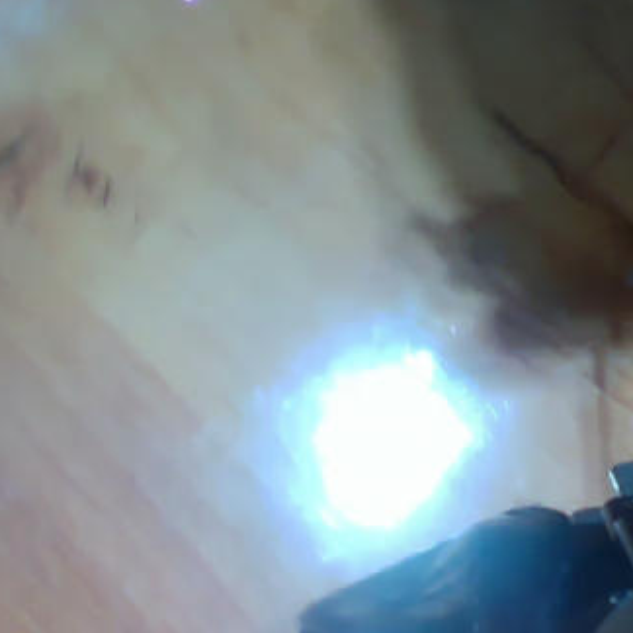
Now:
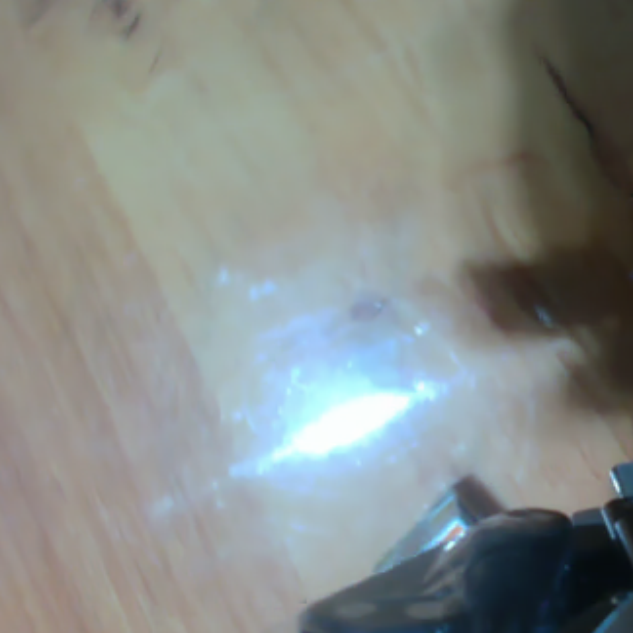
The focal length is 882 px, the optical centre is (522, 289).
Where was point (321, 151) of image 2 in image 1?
[311, 254]
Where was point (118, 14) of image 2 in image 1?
[89, 186]
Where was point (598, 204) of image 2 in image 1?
[577, 224]
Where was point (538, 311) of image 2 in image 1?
[551, 338]
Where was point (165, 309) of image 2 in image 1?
[215, 440]
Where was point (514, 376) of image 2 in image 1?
[548, 403]
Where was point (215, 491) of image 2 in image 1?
[311, 589]
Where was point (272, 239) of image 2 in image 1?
[292, 347]
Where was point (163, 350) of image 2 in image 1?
[224, 477]
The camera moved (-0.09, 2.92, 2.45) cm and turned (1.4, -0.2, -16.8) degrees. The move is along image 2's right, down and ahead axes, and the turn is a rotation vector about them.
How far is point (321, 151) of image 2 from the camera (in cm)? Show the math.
In image 1: (311, 254)
Lens distortion: small
With the camera's turn undone = (311, 254) rotated by (-1.4, 0.2, 16.8) degrees = (330, 216)
Parallax in y = 216 - 151 = 65 px
Pixels from centre = 216 - 289 = -73 px
Depth = (focal length * move down - pixels from centre * move ahead) / parallax = (882 * 2.92 - (-73) * 2.45) / 65 = (2575.44 - (-178.85)) / 65 = 2754.29 / 65 = 42.4 cm
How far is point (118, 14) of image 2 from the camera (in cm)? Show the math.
In image 1: (89, 186)
Lens distortion: small
With the camera's turn undone = (89, 186) rotated by (-1.4, 0.2, 16.8) degrees = (139, 88)
Parallax in y = 88 - 14 = 74 px
Pixels from centre = 88 - 289 = -201 px
Depth = (focal length * move down - pixels from centre * move ahead) / parallax = (882 * 2.92 - (-201) * 2.45) / 74 = (2575.44 - (-492.45)) / 74 = 3067.89 / 74 = 41.5 cm
